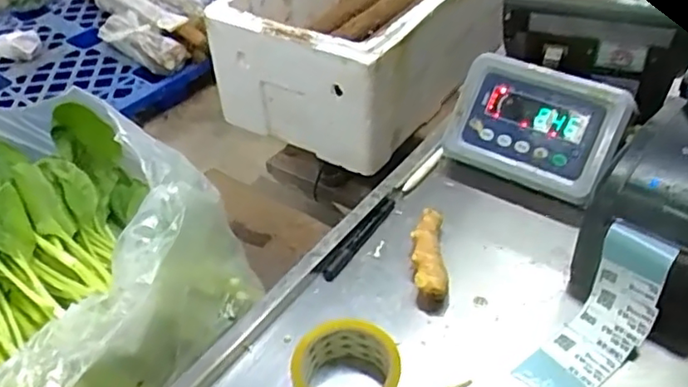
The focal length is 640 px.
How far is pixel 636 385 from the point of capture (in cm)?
60.4

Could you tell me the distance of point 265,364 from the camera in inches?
25.01

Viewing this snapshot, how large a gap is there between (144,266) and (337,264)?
0.671 ft

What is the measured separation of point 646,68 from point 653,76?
2.2 cm

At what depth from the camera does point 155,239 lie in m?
0.660

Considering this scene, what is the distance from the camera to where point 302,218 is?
3.620 feet

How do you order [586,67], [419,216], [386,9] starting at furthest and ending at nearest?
[386,9], [586,67], [419,216]

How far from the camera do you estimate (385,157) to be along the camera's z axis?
44.96 inches

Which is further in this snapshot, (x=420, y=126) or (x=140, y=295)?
(x=420, y=126)

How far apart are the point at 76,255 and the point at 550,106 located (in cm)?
57.0

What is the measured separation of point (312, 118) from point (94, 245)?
0.448 meters

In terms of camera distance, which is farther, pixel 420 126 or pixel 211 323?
pixel 420 126

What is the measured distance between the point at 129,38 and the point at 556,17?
195.1 centimetres

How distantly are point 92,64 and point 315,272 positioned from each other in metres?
2.037

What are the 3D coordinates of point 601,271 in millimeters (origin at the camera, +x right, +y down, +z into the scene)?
(252, 77, 628)

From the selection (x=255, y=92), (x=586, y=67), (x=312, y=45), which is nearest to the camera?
(x=586, y=67)

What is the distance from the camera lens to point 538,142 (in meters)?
0.757

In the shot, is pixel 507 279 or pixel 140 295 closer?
pixel 140 295

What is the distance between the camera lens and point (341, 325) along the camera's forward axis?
1.962 ft

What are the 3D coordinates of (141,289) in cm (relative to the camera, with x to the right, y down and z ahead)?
(-19.4, 9.2, 61.5)

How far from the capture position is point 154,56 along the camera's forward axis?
7.643 feet

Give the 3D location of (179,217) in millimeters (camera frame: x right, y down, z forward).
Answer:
(-173, 25, 674)

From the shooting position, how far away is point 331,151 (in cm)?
110.4
